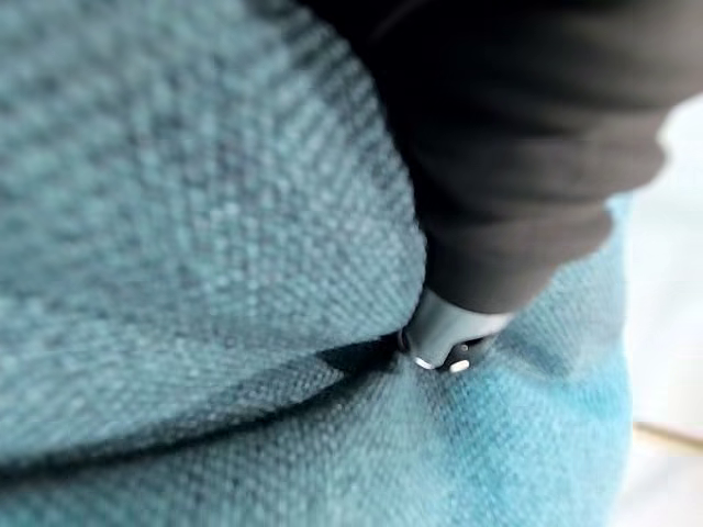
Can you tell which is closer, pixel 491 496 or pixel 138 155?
pixel 138 155

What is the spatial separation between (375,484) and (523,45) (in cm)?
9.0

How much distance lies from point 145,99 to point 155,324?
0.111ft

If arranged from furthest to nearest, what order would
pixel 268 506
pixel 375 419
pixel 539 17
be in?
pixel 375 419, pixel 268 506, pixel 539 17

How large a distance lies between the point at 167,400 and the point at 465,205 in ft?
0.214

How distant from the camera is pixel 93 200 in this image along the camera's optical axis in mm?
42

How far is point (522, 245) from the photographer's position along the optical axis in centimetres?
6.6

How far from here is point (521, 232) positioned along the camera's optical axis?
6.4cm

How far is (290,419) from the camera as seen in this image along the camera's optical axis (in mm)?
75

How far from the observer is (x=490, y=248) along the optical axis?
6.7cm

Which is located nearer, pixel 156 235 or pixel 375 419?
pixel 156 235

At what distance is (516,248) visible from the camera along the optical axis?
0.217ft

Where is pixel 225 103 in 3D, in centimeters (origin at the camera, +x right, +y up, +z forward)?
(-1.8, 2.3, 4.5)

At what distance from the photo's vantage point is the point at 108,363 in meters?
0.052

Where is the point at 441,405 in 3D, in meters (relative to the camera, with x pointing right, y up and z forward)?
(0.023, -0.038, 0.096)

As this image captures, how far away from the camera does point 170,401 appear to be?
6.2cm

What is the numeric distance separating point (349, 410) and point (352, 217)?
0.157 feet

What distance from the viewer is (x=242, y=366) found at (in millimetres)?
69

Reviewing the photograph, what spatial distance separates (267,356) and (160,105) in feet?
0.161

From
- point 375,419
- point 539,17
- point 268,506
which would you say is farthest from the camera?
point 375,419

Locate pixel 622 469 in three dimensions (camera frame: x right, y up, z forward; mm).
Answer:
(103, -78, 132)

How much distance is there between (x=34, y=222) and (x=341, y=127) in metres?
0.043
